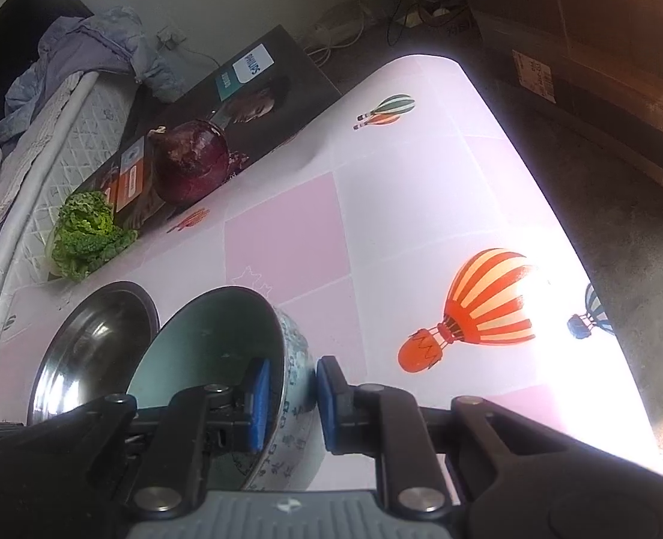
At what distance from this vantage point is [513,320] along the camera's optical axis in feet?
0.732

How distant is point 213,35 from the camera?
154.7 cm

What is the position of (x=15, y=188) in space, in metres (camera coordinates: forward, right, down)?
(0.791, -0.681, -0.176)

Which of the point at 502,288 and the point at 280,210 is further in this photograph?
the point at 280,210

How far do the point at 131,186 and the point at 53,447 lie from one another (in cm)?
67.2

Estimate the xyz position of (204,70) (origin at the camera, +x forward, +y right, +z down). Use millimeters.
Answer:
(1639, -500, -806)

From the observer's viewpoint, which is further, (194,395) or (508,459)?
(194,395)

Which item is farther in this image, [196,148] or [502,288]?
[196,148]

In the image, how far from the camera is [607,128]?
2.325 ft

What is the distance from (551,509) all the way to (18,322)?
686 mm

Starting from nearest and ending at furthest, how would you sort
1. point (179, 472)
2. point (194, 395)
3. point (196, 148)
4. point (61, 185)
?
point (179, 472), point (194, 395), point (196, 148), point (61, 185)

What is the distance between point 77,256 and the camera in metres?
0.519

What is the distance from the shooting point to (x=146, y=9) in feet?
4.618

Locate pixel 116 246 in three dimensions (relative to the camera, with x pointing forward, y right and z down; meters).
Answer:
(0.520, -0.270, -0.029)

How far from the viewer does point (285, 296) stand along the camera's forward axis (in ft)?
0.983

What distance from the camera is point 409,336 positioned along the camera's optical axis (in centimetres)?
24.0

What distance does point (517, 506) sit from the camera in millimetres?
53

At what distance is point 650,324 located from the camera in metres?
0.589

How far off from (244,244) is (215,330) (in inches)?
6.77

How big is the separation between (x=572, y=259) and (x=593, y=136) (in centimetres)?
69.7

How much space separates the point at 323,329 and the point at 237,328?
102 mm

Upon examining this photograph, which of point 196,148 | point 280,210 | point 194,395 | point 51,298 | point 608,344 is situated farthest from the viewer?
point 51,298

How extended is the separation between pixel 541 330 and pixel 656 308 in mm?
571
